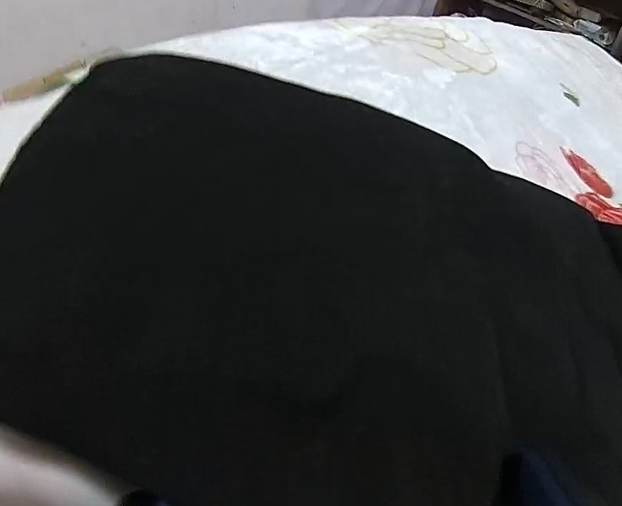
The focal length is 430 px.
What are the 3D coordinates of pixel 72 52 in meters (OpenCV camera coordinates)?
(-0.450, -0.391, 0.661)

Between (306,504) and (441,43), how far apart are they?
0.369 metres

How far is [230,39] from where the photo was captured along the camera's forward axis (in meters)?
0.247

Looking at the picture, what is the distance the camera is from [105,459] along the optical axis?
0.082 metres

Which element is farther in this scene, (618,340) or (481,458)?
(618,340)

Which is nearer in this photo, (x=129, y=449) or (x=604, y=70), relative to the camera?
(x=129, y=449)

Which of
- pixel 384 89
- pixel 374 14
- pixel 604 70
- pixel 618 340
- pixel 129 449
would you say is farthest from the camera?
pixel 374 14

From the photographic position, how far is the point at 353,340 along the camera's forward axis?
113 millimetres

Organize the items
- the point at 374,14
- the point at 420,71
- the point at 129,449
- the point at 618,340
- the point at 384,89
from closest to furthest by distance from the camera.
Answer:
1. the point at 129,449
2. the point at 618,340
3. the point at 384,89
4. the point at 420,71
5. the point at 374,14

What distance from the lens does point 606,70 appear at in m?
0.680

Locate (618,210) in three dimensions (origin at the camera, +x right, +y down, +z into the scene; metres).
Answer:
(0.225, -0.041, 0.264)

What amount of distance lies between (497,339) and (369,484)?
0.198 ft

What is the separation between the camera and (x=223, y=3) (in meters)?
0.859

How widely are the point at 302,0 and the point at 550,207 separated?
3.555 ft

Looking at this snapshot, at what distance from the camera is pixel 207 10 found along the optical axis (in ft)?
2.750

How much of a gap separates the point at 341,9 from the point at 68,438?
131.1 cm

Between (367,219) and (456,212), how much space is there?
0.126 ft

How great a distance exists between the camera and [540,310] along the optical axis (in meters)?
0.131

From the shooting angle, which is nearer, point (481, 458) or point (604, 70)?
point (481, 458)

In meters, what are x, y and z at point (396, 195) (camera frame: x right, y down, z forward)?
(0.030, -0.020, 0.150)

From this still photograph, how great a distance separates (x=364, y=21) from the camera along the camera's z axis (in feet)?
1.049

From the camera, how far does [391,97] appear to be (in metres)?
0.247

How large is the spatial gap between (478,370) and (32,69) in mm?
841
